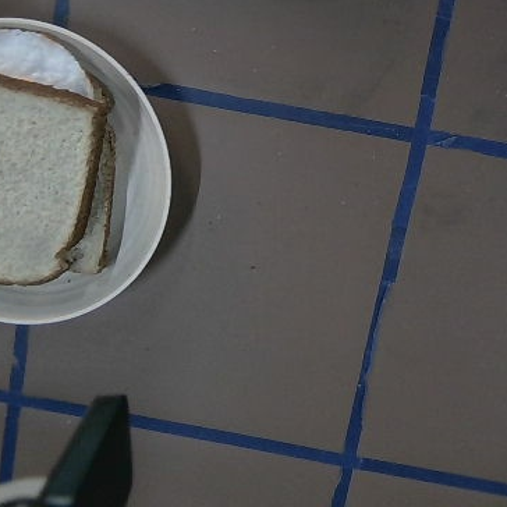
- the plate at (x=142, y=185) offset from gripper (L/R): Left: 10.0 centimetres.
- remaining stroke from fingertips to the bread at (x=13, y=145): 24.0 centimetres.
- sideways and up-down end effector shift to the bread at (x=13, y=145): Left: 17.2 centimetres; up: 4.8 centimetres.
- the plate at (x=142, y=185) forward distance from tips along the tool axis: 27.1 centimetres.
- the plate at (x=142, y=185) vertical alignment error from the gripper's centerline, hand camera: Up: 1.9 centimetres.
